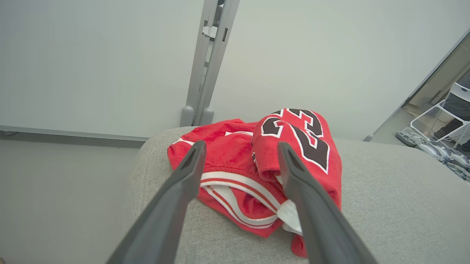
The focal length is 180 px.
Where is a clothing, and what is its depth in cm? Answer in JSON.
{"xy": [242, 191], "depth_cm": 20.1}
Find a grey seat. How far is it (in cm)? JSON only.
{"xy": [407, 196], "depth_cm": 39.2}
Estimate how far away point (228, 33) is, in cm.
53.8
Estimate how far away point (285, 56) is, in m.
0.618
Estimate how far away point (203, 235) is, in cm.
22.1
